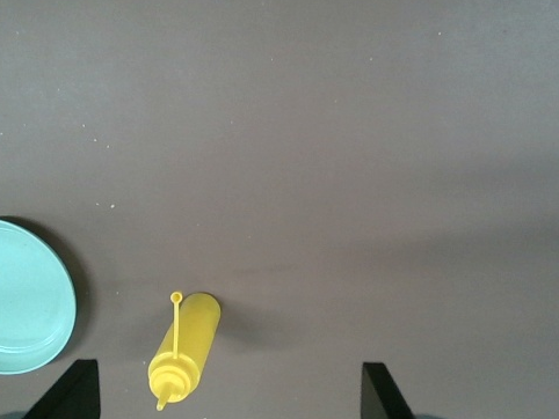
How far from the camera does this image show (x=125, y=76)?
1.567ft

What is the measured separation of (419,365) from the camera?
1.775 ft

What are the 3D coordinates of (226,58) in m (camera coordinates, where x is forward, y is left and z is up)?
(0.470, 0.056, 0.159)

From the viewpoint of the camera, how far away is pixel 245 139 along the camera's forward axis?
1.603 feet

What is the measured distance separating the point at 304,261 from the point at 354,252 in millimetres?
57

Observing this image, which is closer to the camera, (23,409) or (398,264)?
(398,264)

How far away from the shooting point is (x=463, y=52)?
46.3 centimetres

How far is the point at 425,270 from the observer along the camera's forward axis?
0.515m

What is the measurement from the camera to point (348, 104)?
47.7 centimetres

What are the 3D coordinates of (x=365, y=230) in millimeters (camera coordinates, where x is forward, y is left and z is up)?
(506, -96, -24)

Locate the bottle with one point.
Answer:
(187, 347)

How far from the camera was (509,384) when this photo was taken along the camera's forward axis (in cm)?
54.4

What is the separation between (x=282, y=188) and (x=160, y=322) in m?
0.222

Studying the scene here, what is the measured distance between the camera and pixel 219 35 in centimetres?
46.5

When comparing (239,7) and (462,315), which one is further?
(462,315)

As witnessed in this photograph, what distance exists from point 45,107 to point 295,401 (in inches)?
17.93

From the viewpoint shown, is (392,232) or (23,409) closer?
(392,232)

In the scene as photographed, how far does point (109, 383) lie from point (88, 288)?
5.13 inches
